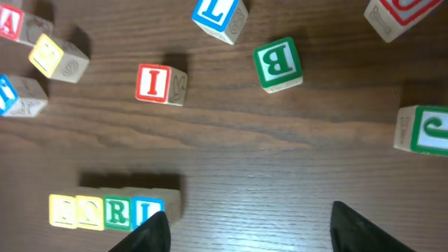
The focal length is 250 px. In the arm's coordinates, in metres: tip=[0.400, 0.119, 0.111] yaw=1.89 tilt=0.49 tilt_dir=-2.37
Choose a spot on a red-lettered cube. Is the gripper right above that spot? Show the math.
Red-lettered cube: pixel (162, 80)
Where the gripper would land: (275, 179)
Gap right in the image ~ -0.087 m
Gap up in the image ~ 0.081 m
Image right, in the arm's axes = (cos(yaw), sin(yaw)) = (cos(1.89), sin(1.89)) = (-0.314, 0.949)
Image up, in the arm's axes = (-sin(yaw), cos(yaw)) = (-0.949, -0.314)
Move = gap right * image right + gap up * image up = -0.087 * (-0.314, 0.949) + 0.081 * (-0.949, -0.314) = (-0.050, -0.108) m
Goal = tip + move = (0.400, 0.119) + (-0.050, -0.108) = (0.350, 0.011) m
Distance to move = sqrt((-0.050)**2 + (-0.108)**2) = 0.119 m
Lined up (within 0.02 m)? 0.119 >= 0.02, so no
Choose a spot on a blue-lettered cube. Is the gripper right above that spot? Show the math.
Blue-lettered cube: pixel (24, 100)
Where the gripper would land: (275, 179)
Gap right in the image ~ -0.244 m
Gap up in the image ~ 0.072 m
Image right, in the arm's axes = (cos(yaw), sin(yaw)) = (cos(1.89), sin(1.89)) = (-0.314, 0.949)
Image up, in the arm's axes = (-sin(yaw), cos(yaw)) = (-0.949, -0.314)
Move = gap right * image right + gap up * image up = -0.244 * (-0.314, 0.949) + 0.072 * (-0.949, -0.314) = (0.008, -0.254) m
Goal = tip + move = (0.400, 0.119) + (0.008, -0.254) = (0.408, -0.135) m
Distance to move = sqrt(0.008**2 + (-0.254)**2) = 0.254 m
Lined up (within 0.02 m)? 0.254 >= 0.02, so no
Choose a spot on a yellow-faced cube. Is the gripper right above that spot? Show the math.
Yellow-faced cube: pixel (63, 218)
Where the gripper would land: (275, 179)
Gap right in the image ~ -0.193 m
Gap up in the image ~ -0.039 m
Image right, in the arm's axes = (cos(yaw), sin(yaw)) = (cos(1.89), sin(1.89)) = (-0.314, 0.949)
Image up, in the arm's axes = (-sin(yaw), cos(yaw)) = (-0.949, -0.314)
Move = gap right * image right + gap up * image up = -0.193 * (-0.314, 0.949) + (-0.039) * (-0.949, -0.314) = (0.098, -0.171) m
Goal = tip + move = (0.400, 0.119) + (0.098, -0.171) = (0.498, -0.052) m
Distance to move = sqrt(0.098**2 + (-0.171)**2) = 0.197 m
Lined up (within 0.02 m)? 0.197 >= 0.02, so no
